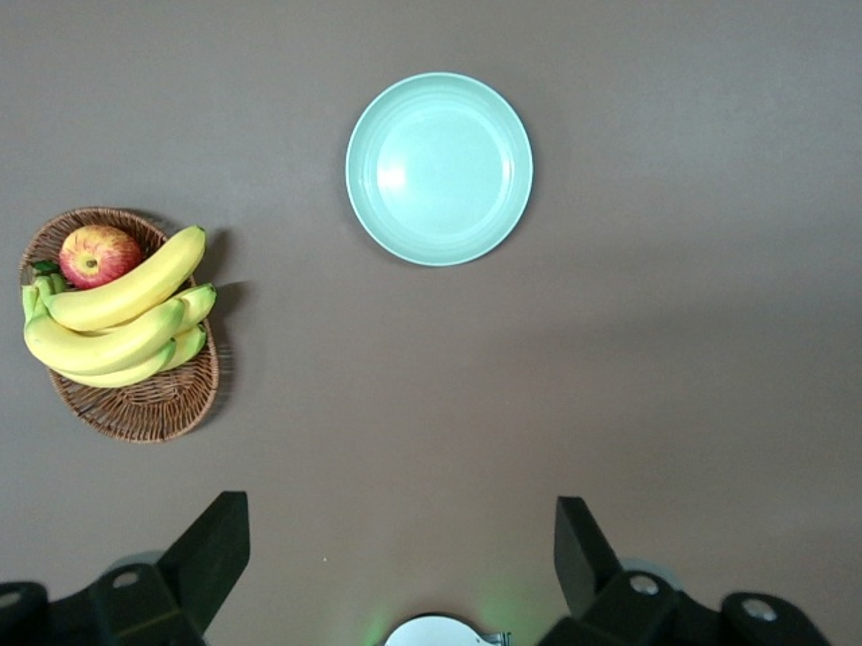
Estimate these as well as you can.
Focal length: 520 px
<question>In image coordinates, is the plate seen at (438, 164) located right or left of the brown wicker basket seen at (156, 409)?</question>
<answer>right</answer>
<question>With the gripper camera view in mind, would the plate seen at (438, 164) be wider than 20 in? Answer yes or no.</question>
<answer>no</answer>
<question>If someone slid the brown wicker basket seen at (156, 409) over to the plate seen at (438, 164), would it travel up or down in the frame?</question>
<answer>up</answer>
